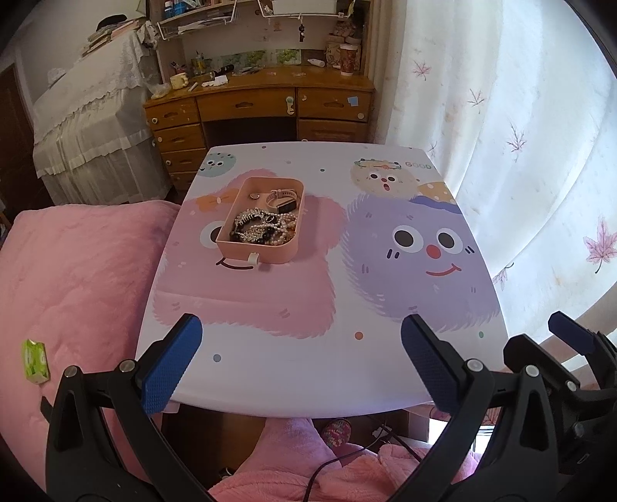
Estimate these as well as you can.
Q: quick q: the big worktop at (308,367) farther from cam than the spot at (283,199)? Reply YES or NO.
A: NO.
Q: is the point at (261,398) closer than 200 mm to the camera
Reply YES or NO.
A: NO.
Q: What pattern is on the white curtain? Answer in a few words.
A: Scattered pink-red leaves
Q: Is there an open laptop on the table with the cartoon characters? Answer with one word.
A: No
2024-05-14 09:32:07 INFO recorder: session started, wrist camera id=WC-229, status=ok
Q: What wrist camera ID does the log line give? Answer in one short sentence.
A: The wrist camera ID is WC-229.
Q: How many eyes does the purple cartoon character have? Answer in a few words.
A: Two eyes
